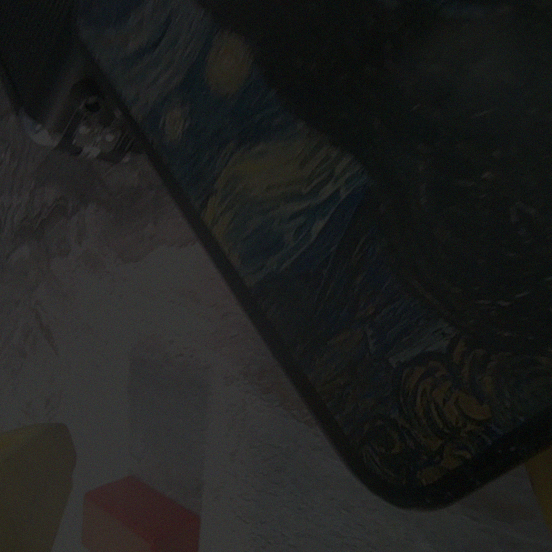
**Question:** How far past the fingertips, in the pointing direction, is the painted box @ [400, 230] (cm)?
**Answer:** approx. 0.8 centimeters

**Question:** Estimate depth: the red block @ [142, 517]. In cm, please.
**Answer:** approx. 22.4 centimeters

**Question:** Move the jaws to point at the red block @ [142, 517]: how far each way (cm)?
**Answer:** 7.4 centimeters left, 13.6 centimeters down

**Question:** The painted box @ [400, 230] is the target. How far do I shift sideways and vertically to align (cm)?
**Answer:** 1.9 centimeters right, 4.4 centimeters up

